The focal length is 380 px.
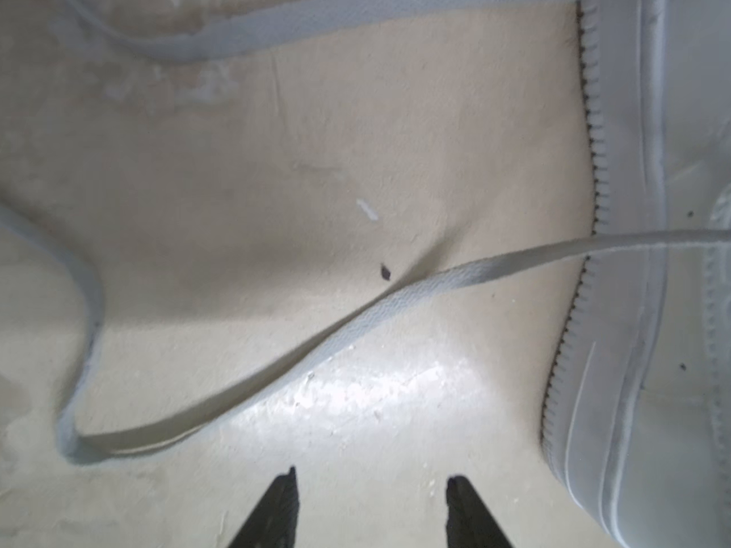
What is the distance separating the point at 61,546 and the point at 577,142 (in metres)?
0.233

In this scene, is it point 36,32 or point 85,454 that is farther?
point 85,454

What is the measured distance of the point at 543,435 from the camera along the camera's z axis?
171 millimetres

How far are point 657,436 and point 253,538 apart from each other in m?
0.122

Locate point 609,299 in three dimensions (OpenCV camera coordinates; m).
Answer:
(0.091, 0.009, 0.140)

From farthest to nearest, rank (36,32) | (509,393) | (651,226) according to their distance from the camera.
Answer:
(509,393)
(651,226)
(36,32)

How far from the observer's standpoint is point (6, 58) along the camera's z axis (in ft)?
0.326

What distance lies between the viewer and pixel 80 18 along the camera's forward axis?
3.96 inches

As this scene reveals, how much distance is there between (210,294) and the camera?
0.411 feet

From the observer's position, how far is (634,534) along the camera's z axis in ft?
0.431

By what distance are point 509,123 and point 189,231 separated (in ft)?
0.368

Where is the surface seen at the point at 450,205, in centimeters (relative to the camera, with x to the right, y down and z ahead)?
(3.0, -2.3, 13.6)

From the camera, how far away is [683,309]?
110 millimetres

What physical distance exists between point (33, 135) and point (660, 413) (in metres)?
0.198

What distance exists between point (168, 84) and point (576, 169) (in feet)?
0.461

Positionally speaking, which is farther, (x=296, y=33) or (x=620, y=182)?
(x=620, y=182)

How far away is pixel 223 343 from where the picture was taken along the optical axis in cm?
13.0

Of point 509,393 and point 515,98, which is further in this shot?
point 509,393

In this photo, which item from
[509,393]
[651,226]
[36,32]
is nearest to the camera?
[36,32]

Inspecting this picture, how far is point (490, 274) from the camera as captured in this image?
0.479 ft

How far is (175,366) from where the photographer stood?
5.06 inches

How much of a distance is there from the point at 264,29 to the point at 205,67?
0.064 ft

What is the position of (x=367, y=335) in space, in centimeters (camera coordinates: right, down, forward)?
(0.1, 2.2, 14.1)
